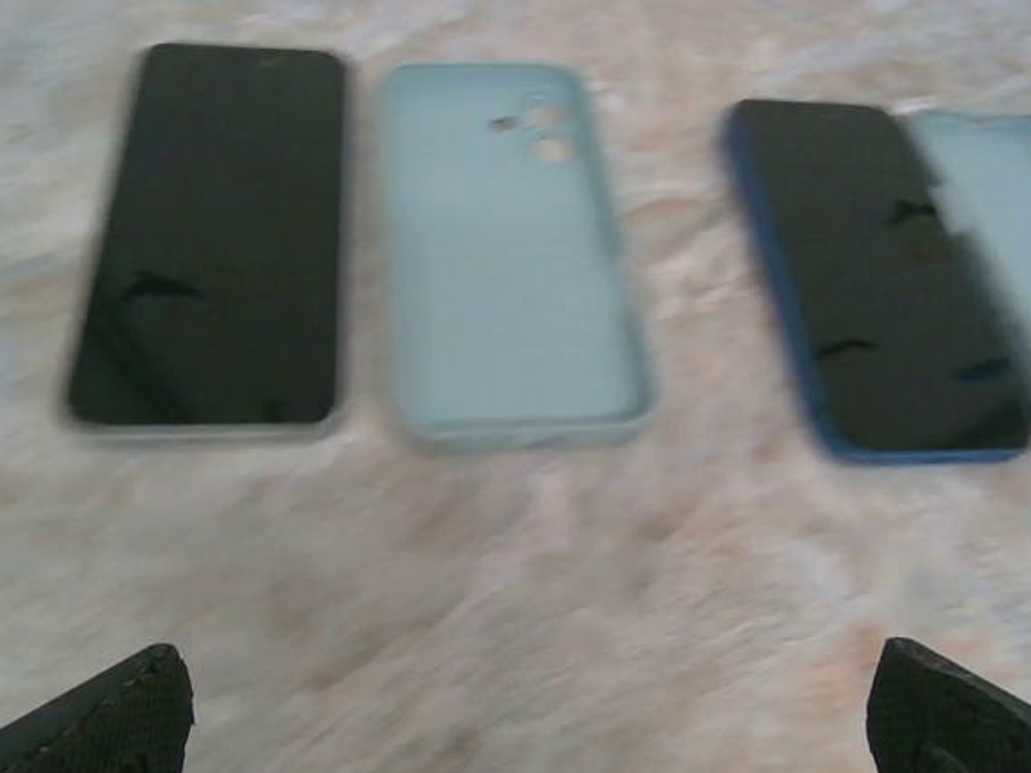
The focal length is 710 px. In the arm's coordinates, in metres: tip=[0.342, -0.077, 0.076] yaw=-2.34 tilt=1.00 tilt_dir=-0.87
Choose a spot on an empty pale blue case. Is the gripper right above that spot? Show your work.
Empty pale blue case: at (506, 254)
Where the gripper would land: (478, 740)
Gap right in the image ≈ 0.005 m
Gap up in the image ≈ 0.137 m
Image right, in the arm's axes = (cos(yaw), sin(yaw)) = (cos(-2.34), sin(-2.34)) = (-0.696, -0.718)
Image up, in the arm's axes = (-sin(yaw), cos(yaw)) = (0.718, -0.696)
Move = gap right * image right + gap up * image up = 0.005 * (-0.696, -0.718) + 0.137 * (0.718, -0.696) = (0.095, -0.099) m
New position = tip + move = (0.342, -0.077) + (0.095, -0.099) = (0.437, -0.176) m
Distance to move = sqrt(0.095^2 + (-0.099)^2) = 0.137 m
Lined up (within 0.02 m)? 0.137 >= 0.02, so no
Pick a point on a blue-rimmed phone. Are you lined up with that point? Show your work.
Blue-rimmed phone: at (876, 281)
Where the gripper would land: (478, 740)
Gap right in the image ≈ 0.125 m
Gap up in the image ≈ 0.138 m
Image right, in the arm's axes = (cos(yaw), sin(yaw)) = (cos(-2.34), sin(-2.34)) = (-0.696, -0.718)
Image up, in the arm's axes = (-sin(yaw), cos(yaw)) = (0.718, -0.696)
Move = gap right * image right + gap up * image up = 0.125 * (-0.696, -0.718) + 0.138 * (0.718, -0.696) = (0.012, -0.186) m
New position = tip + move = (0.342, -0.077) + (0.012, -0.186) = (0.354, -0.263) m
Distance to move = sqrt(0.012^2 + (-0.186)^2) = 0.186 m
Lined up (within 0.02 m)? 0.186 >= 0.02, so no
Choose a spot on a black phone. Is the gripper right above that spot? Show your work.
Black phone: at (214, 236)
Where the gripper would land: (478, 740)
Gap right in the image ≈ -0.079 m
Gap up in the image ≈ 0.131 m
Image right, in the arm's axes = (cos(yaw), sin(yaw)) = (cos(-2.34), sin(-2.34)) = (-0.696, -0.718)
Image up, in the arm's axes = (-sin(yaw), cos(yaw)) = (0.718, -0.696)
Move = gap right * image right + gap up * image up = -0.079 * (-0.696, -0.718) + 0.131 * (0.718, -0.696) = (0.149, -0.034) m
New position = tip + move = (0.342, -0.077) + (0.149, -0.034) = (0.491, -0.111) m
Distance to move = sqrt(0.149^2 + (-0.034)^2) = 0.153 m
Lined up (within 0.02 m)? 0.153 >= 0.02, so no
